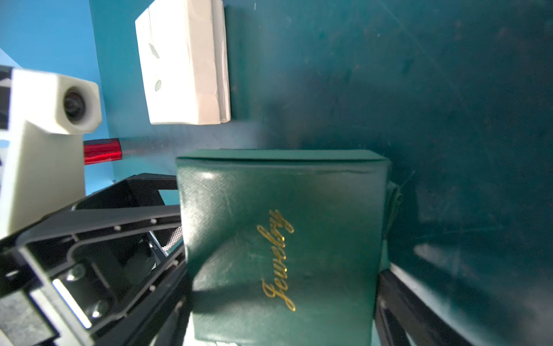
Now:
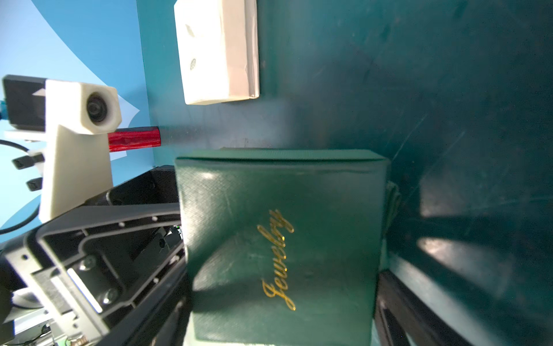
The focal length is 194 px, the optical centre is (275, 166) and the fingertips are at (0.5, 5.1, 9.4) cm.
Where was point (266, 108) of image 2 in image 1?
[238, 131]
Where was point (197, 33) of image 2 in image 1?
[162, 55]
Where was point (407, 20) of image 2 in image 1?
[366, 68]
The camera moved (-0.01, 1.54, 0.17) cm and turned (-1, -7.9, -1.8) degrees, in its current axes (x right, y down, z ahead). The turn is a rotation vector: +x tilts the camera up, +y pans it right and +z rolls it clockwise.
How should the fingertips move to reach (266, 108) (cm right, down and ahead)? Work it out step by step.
Match in image 1: (238, 131)
Lens distortion: small
With the camera's turn undone = (238, 131) rotated by (1, 7.9, 1.8) degrees = (266, 127)
Shift in y = 127 − 108 = 19 px
Pixels from centre = 127 − 166 = -39 px
Depth = (focal length × move down − pixels from centre × move ahead) / shift = (194 × 1.54 − (-39) × 0.17) / 19 = (298.76 − (-6.63)) / 19 = 305.39 / 19 = 16.1 cm
Right of the camera ≈ -0.8 cm
Down from the camera ≈ -4.5 cm
From the fingertips = (right, down, depth) − fingertips = (-0.8, -4.5, 16.1) − (0.5, 5.1, 9.4) = (-1.3, -9.6, 6.7) cm
Is that point where the fingertips would close? no
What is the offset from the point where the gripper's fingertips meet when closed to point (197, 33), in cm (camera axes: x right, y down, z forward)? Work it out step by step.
Match in image 1: (162, 55)
Lens distortion: small, but non-square pixels can throw off triangulation
Estimated depth ≈ 16.1 cm
Right of the camera ≈ -6.5 cm
Down from the camera ≈ -10.3 cm
From the fingertips = (right, down, depth) − fingertips = (-6.5, -10.3, 16.1) − (0.5, 5.1, 9.4) = (-7.0, -15.4, 6.7) cm
Is that point where the fingertips would close? no
